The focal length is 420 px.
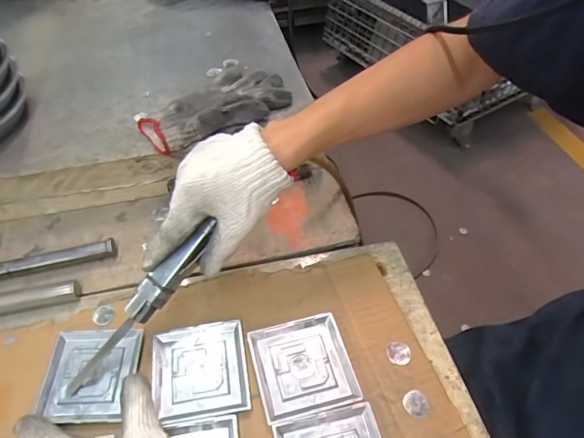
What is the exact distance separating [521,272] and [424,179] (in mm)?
437

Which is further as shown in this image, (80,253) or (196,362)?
(80,253)

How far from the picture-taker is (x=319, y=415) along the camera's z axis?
383 millimetres

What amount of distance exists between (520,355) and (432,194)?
3.640ft

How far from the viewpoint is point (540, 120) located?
67.02 inches

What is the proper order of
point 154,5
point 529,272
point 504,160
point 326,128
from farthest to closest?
point 504,160 → point 529,272 → point 154,5 → point 326,128

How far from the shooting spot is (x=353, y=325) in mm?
441

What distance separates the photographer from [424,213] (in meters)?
1.489

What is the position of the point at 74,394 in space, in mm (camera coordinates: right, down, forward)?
(-208, 167, 393)

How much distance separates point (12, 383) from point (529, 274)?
50.86 inches

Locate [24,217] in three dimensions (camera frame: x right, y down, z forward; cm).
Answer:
(-35.8, -0.2, 54.7)

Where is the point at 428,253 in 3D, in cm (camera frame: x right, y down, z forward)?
(42.5, 10.9, 136.0)

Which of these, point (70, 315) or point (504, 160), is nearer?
point (70, 315)

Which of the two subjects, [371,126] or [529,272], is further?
[529,272]

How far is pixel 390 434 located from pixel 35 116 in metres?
0.593

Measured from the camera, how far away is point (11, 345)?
1.415 ft

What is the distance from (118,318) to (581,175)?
1553 mm

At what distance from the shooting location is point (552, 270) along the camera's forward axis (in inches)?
49.82

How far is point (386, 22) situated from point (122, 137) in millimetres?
1377

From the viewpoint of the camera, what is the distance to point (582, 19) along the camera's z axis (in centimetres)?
30.3

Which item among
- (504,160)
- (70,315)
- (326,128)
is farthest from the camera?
(504,160)

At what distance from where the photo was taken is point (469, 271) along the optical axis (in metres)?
1.295

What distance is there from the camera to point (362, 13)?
66.38 inches
